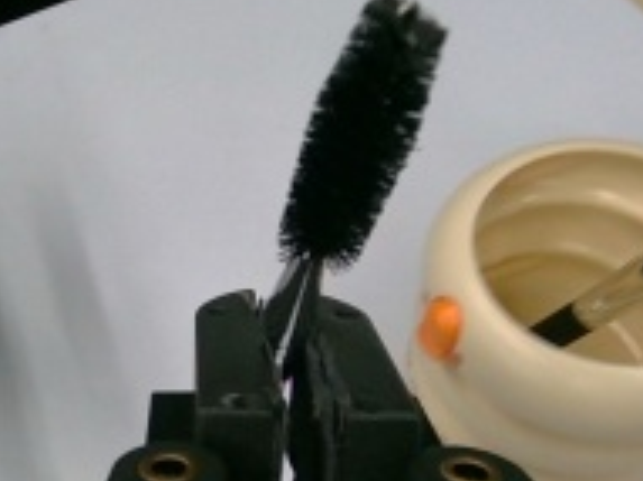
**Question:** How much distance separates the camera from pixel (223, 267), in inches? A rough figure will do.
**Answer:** Roughly 14 inches.

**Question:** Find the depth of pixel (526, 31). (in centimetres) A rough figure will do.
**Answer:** 43 centimetres, roughly.

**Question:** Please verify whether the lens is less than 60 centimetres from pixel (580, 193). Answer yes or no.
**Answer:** Yes

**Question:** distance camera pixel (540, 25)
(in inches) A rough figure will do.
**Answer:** About 17 inches.

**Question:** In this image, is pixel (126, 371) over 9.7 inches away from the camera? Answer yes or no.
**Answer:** Yes

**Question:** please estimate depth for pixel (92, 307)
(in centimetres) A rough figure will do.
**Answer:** 34 centimetres or so.

